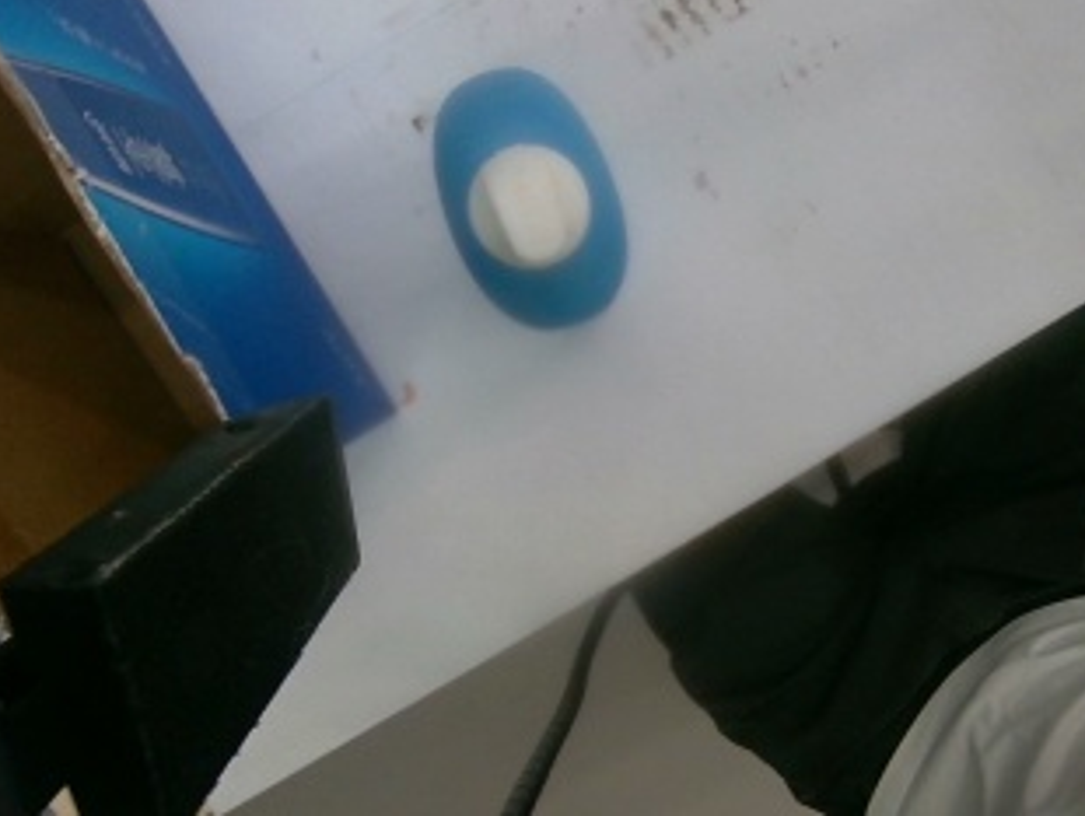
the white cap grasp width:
3 cm
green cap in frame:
nope
